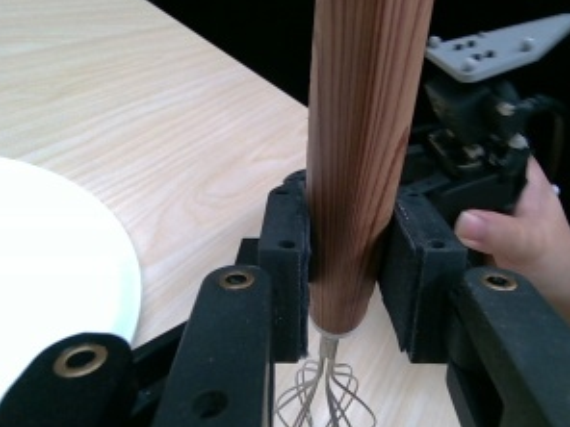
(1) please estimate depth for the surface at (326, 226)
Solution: About 9.4 centimeters.
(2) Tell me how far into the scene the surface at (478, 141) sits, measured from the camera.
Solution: About 21.9 centimeters.
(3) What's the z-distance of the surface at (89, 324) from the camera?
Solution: About 23.7 centimeters.
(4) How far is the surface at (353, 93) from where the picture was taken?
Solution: About 7.4 centimeters.
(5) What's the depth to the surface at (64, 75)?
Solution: About 39.2 centimeters.
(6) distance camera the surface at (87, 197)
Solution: About 29.3 centimeters.
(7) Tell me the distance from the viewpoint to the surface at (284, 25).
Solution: About 117.7 centimeters.
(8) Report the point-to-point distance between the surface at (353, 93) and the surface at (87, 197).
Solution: About 26.3 centimeters.
